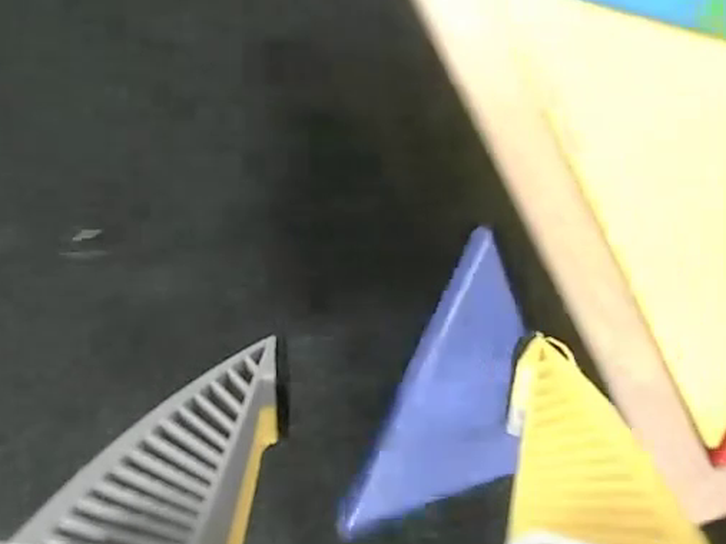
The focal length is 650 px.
Q: Depth-wise, the surface at (x=489, y=345) or the surface at (x=534, y=431): which comes first? Tell me briefly.
A: Should be the surface at (x=534, y=431).
Q: How much distance separates the camera from the surface at (x=523, y=402)? Tell me briefly.
A: I'd estimate 11.1 cm.
Q: Could you check if the surface at (x=30, y=82) is closer to the camera than 20 cm? Reply YES or NO.
A: YES
Q: how far away is the surface at (x=102, y=80) from the camera in this shot
Tell me briefly.
A: 12.7 cm or so.
Q: I'd like the distance from the camera to the surface at (x=222, y=179). Tell me briefly.
A: 13.0 cm, roughly.
Q: Give the depth of the surface at (x=364, y=108) relative to the camera. Tell me briefly.
A: Somewhere near 12.6 cm.
